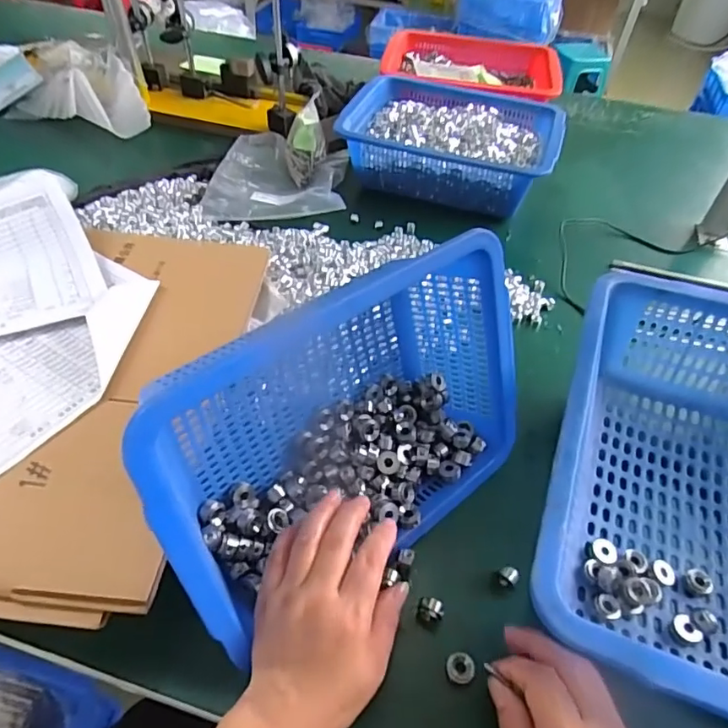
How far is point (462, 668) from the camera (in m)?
0.39
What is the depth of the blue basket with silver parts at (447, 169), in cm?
86.1
